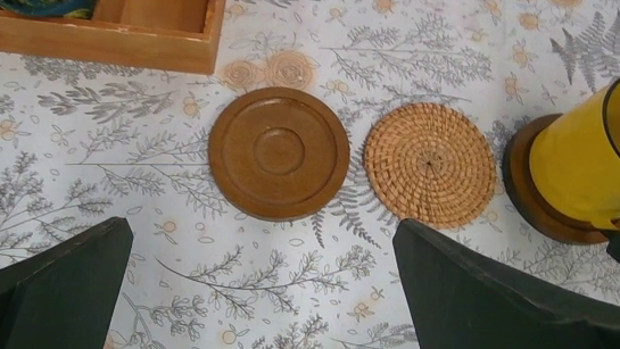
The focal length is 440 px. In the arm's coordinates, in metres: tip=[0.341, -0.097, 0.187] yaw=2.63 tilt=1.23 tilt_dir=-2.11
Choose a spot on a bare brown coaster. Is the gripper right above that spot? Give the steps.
Bare brown coaster: at (279, 154)
Going straight down, the gripper lands at: (245, 285)
Gap right in the image ≈ 0.023 m
Gap up in the image ≈ 0.099 m
Image right, in the arm's axes = (cos(yaw), sin(yaw)) = (cos(2.63), sin(2.63)) = (-0.872, 0.490)
Image up, in the arm's axes = (-sin(yaw), cos(yaw)) = (-0.490, -0.872)
Move = gap right × image right + gap up × image up = 0.023 × (-0.872, 0.490) + 0.099 × (-0.490, -0.872) = (-0.069, -0.075) m
Goal = tip + move = (0.341, -0.097) + (-0.069, -0.075) = (0.272, -0.172) m
Length of the move = √((-0.069)² + (-0.075)²) = 0.102 m
Lined up (within 0.02 m)? 0.102 ≥ 0.02, so no
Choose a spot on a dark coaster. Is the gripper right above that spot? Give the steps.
Dark coaster: at (529, 199)
Going straight down, the gripper lands at: (245, 285)
Gap right in the image ≈ 0.217 m
Gap up in the image ≈ 0.063 m
Image right, in the arm's axes = (cos(yaw), sin(yaw)) = (cos(2.63), sin(2.63)) = (-0.872, 0.490)
Image up, in the arm's axes = (-sin(yaw), cos(yaw)) = (-0.490, -0.872)
Move = gap right × image right + gap up × image up = 0.217 × (-0.872, 0.490) + 0.063 × (-0.490, -0.872) = (-0.220, 0.051) m
Goal = tip + move = (0.341, -0.097) + (-0.220, 0.051) = (0.121, -0.046) m
Length of the move = √((-0.220)² + 0.051²) = 0.226 m
Lined up (within 0.02 m)? 0.226 ≥ 0.02, so no
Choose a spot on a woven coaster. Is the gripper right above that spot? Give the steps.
Woven coaster: at (430, 165)
Going straight down, the gripper lands at: (245, 285)
Gap right in the image ≈ 0.145 m
Gap up in the image ≈ 0.093 m
Image right, in the arm's axes = (cos(yaw), sin(yaw)) = (cos(2.63), sin(2.63)) = (-0.872, 0.490)
Image up, in the arm's axes = (-sin(yaw), cos(yaw)) = (-0.490, -0.872)
Move = gap right × image right + gap up × image up = 0.145 × (-0.872, 0.490) + 0.093 × (-0.490, -0.872) = (-0.172, -0.010) m
Goal = tip + move = (0.341, -0.097) + (-0.172, -0.010) = (0.169, -0.107) m
Length of the move = √((-0.172)² + (-0.010)²) = 0.172 m
Lined up (within 0.02 m)? 0.172 ≥ 0.02, so no
